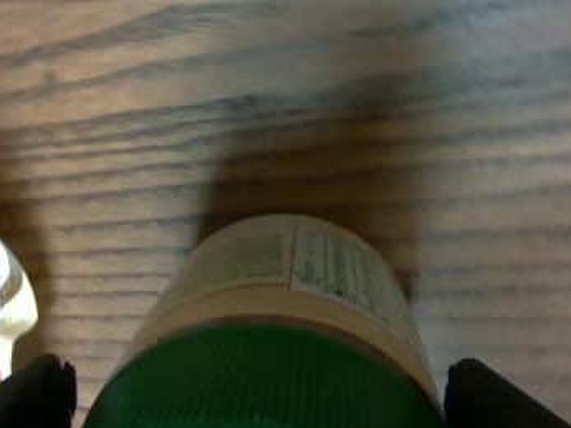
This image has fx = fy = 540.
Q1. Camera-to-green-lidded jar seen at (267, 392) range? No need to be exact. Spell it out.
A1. seven centimetres

